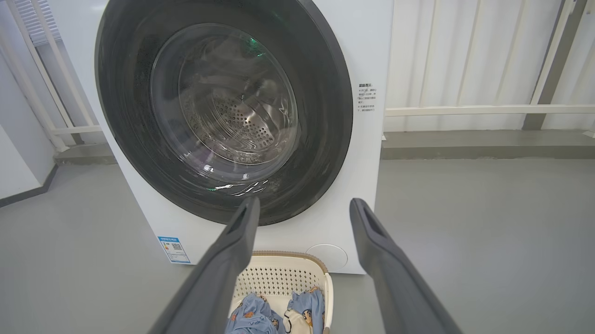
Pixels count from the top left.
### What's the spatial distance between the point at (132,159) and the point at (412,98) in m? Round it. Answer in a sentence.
They're about 1.20 m apart.

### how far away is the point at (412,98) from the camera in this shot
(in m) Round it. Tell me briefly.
About 1.15 m.

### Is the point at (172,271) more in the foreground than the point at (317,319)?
no

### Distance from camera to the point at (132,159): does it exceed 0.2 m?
yes

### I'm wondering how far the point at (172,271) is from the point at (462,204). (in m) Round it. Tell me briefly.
About 0.99 m.

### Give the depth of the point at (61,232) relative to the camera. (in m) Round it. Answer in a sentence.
It's 0.88 m away.

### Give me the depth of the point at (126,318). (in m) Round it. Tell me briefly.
0.55 m.

